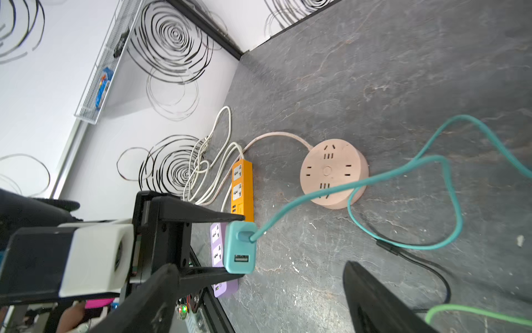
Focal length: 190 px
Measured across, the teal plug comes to 28 mm.
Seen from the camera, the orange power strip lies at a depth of 466 mm.
